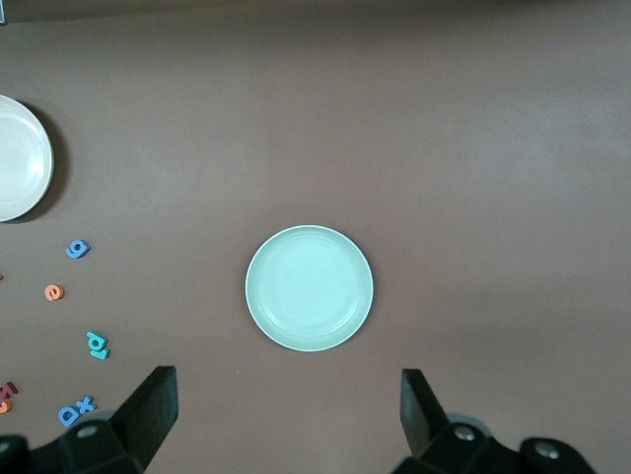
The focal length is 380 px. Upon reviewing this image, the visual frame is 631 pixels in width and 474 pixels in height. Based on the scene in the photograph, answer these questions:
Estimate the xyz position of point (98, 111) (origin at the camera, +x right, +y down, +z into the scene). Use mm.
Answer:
(-353, -204, 607)

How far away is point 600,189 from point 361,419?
0.531 m

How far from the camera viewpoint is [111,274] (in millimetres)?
625

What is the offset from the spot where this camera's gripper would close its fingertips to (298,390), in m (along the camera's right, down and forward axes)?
(-0.022, 0.191, 0.466)

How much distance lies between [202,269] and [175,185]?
0.142m

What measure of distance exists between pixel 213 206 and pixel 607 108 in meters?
0.635

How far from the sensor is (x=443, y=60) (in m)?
0.586

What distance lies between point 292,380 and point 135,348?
267 millimetres

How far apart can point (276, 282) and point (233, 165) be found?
0.199 meters

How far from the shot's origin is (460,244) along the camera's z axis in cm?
60.5

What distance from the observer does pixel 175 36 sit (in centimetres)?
59.5

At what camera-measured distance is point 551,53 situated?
581mm

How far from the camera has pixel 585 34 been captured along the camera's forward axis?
578 millimetres

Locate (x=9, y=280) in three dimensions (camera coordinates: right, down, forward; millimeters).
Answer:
(-515, 70, 630)

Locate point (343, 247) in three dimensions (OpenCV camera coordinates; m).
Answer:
(0.040, 0.014, 0.600)

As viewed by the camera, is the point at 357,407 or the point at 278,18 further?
the point at 357,407

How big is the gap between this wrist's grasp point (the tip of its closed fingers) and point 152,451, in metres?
0.059

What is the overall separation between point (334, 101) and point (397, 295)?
0.323m

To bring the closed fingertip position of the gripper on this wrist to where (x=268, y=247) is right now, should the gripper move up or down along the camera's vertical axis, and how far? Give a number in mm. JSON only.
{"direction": "up", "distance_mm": 46}

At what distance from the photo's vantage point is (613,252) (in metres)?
0.599

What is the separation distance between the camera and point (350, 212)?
0.607 m

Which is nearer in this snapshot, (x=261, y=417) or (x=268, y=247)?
(x=268, y=247)

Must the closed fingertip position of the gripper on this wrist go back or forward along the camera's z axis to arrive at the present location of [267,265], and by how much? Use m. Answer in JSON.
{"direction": "forward", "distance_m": 0.443}

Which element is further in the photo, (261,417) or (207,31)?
(261,417)

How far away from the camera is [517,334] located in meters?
0.612
